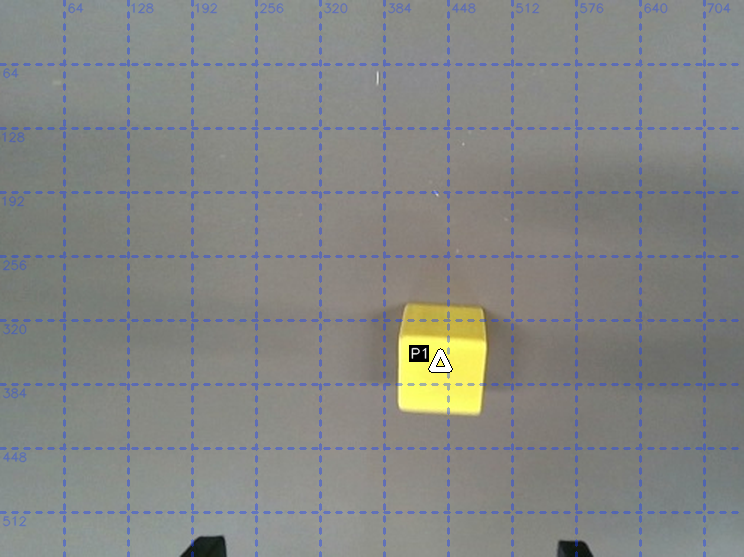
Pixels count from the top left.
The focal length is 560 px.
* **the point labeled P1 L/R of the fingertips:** Right
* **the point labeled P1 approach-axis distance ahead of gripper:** 0.153 meters
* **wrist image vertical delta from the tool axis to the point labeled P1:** Up by 0.037 meters
